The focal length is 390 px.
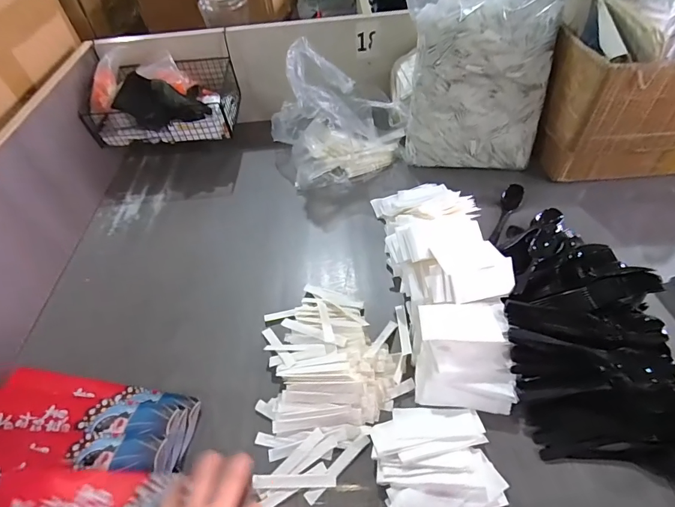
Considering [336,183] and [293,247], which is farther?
[336,183]

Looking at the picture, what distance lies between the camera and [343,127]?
2.260 feet

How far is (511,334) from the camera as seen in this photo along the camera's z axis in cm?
46.4

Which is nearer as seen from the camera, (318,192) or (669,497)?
(669,497)

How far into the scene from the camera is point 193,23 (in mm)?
984

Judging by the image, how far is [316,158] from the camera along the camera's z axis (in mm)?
777

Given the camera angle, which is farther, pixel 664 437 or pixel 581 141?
pixel 581 141

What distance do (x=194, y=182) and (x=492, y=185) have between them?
0.573 m

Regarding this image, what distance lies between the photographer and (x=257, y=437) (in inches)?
18.30

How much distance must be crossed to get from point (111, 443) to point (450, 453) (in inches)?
14.54

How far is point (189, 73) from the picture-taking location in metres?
0.793

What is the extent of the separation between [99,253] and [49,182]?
0.442 ft

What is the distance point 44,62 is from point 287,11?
576 mm

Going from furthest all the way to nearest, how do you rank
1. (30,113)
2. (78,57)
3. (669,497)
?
(78,57) > (30,113) > (669,497)

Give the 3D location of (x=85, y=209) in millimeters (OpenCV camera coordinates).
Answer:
(-461, -81, 718)

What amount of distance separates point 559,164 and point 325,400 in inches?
22.44

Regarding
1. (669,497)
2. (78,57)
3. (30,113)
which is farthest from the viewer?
(78,57)

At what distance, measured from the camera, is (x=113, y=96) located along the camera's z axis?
72.6cm

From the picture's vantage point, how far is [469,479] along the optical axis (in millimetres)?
401

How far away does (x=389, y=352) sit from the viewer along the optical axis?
51.6cm

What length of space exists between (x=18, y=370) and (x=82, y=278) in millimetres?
163

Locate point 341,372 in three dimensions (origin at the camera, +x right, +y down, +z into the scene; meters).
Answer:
(0.005, 0.143, 0.472)

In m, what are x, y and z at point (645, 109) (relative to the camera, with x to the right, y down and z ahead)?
(0.473, -0.222, 0.603)
